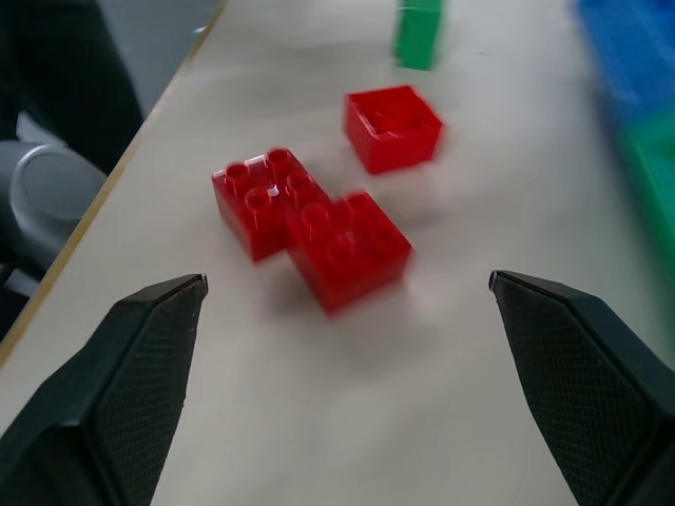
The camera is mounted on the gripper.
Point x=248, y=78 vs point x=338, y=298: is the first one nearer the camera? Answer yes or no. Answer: No
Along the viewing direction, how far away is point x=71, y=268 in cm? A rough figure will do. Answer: 15 cm
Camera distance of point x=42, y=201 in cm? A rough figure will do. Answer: 32 cm
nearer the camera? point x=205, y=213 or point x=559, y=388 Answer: Point x=559, y=388
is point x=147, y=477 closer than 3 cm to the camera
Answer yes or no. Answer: No
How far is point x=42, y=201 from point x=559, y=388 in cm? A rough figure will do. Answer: 37 cm
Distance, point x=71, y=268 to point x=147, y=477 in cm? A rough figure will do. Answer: 11 cm
